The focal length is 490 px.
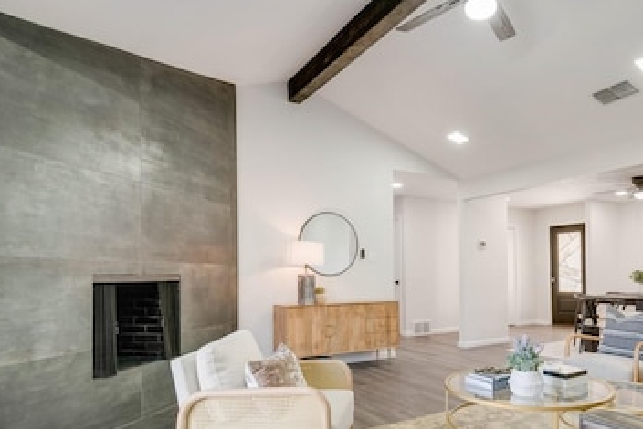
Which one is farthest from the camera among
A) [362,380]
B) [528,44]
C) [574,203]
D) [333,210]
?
[574,203]

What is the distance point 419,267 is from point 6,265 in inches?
233

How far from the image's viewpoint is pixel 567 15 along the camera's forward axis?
11.2 feet

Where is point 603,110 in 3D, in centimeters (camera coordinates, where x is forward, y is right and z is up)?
(424, 262, 97)

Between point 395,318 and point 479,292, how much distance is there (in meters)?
1.91

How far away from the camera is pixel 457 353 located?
20.0 feet

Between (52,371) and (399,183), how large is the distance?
4842 millimetres

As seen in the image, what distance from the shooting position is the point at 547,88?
4.25 m

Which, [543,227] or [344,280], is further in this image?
[543,227]

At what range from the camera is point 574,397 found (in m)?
2.35

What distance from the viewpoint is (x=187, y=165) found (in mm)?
4598

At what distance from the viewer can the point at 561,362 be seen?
3142 millimetres

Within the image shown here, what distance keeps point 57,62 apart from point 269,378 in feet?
8.31

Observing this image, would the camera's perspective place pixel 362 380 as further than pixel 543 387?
Yes

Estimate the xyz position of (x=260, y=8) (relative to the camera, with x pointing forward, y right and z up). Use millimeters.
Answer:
(3746, -375, 1421)

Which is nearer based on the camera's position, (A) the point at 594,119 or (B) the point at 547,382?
(B) the point at 547,382

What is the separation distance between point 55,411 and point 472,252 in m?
5.26

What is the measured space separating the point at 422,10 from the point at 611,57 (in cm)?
154

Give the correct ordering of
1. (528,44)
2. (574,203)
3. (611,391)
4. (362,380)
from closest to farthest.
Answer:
(611,391) < (528,44) < (362,380) < (574,203)

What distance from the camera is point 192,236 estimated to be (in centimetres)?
458

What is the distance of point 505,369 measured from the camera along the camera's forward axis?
280cm

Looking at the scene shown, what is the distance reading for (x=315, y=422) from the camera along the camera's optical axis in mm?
2258

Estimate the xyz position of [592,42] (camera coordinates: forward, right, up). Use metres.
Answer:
(3.56, 2.08, 1.31)
